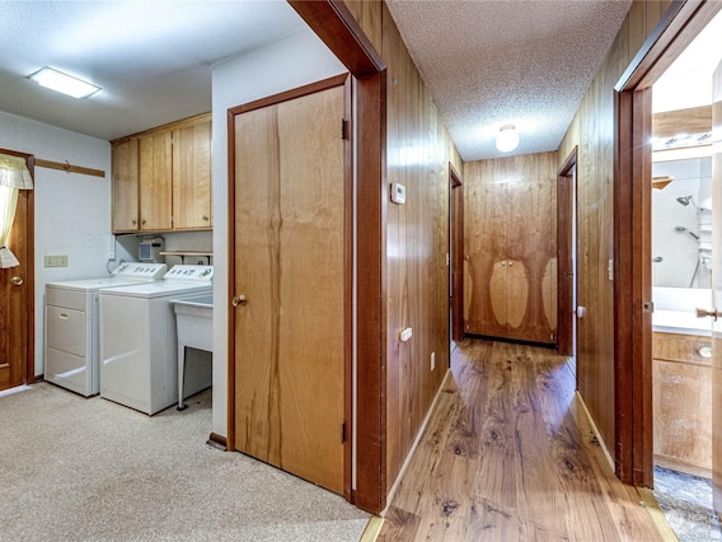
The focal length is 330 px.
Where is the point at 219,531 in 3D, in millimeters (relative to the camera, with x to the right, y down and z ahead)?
(-588, 1074, 1342)

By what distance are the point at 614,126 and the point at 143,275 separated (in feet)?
12.4

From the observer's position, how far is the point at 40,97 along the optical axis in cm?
240

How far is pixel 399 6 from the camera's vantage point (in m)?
1.49

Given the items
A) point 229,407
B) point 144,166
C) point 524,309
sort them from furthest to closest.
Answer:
point 524,309, point 144,166, point 229,407

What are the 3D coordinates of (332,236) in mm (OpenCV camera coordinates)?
(-138, -164, 1539)

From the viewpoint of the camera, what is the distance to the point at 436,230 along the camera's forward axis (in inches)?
101

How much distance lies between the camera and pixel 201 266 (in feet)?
9.53

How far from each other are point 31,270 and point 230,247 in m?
2.37

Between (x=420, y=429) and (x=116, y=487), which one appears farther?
(x=420, y=429)

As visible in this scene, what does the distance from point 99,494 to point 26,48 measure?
8.00ft

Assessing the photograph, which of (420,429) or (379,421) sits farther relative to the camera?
(420,429)

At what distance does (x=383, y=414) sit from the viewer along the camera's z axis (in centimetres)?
143

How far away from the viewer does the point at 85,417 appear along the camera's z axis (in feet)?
7.34

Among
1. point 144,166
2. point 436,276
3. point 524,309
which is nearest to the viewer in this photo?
point 436,276

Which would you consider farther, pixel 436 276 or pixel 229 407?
pixel 436 276

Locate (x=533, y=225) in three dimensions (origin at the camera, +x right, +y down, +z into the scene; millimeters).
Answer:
(2028, -534, 3952)

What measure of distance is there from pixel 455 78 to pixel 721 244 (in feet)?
5.26

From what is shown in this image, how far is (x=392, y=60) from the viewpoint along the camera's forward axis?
154cm

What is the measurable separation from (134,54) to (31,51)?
0.59 m

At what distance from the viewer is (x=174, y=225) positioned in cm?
286

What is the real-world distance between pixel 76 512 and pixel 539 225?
4483 millimetres

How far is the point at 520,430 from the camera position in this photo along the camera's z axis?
2144mm
